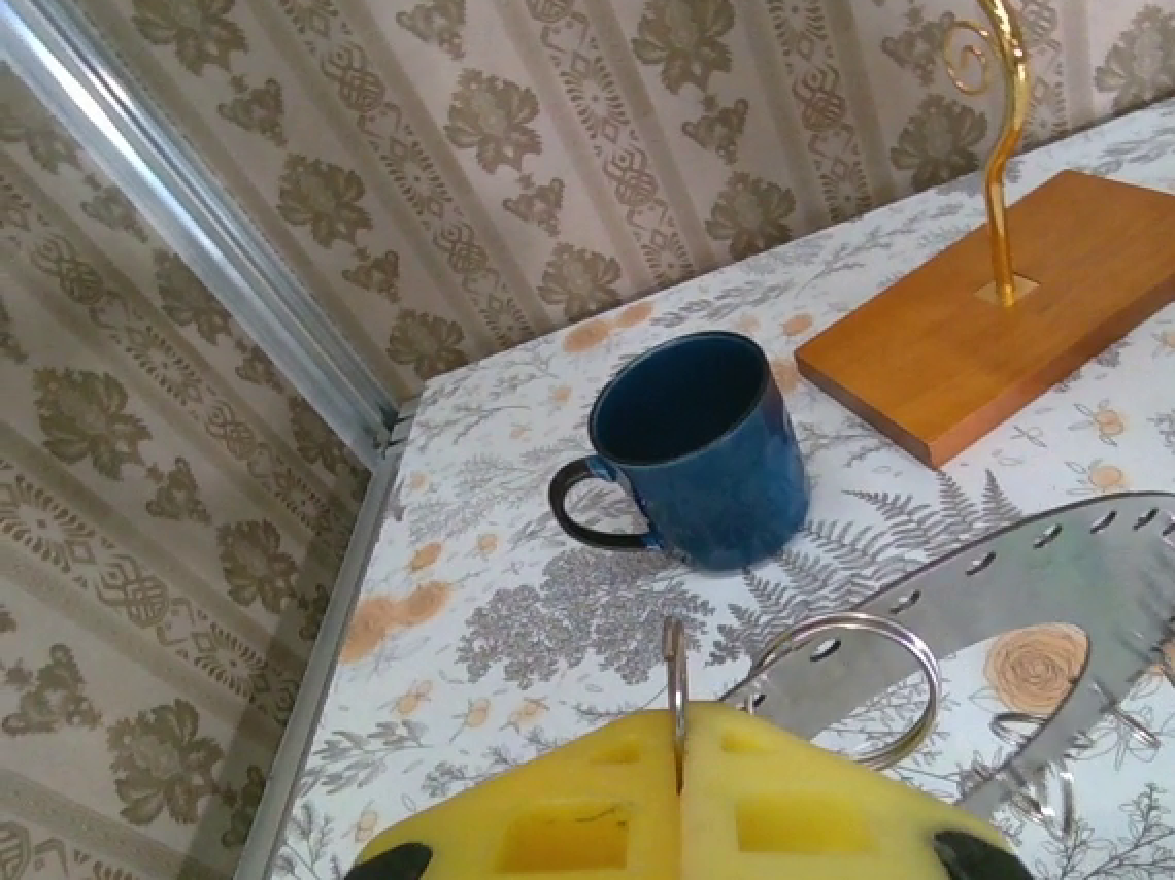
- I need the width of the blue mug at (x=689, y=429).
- 11.6 cm.
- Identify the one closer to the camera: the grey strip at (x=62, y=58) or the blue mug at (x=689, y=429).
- The blue mug.
